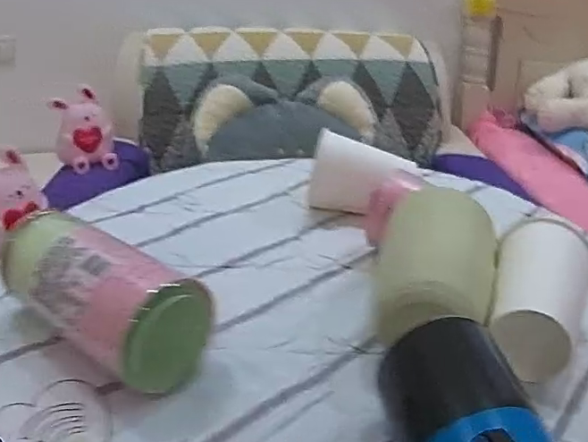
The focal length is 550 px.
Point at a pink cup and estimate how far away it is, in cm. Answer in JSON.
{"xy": [381, 198], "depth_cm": 38.6}
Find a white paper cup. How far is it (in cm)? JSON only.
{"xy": [545, 258], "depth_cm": 28.7}
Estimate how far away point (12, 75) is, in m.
1.32
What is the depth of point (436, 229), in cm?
31.0
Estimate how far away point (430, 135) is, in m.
1.12
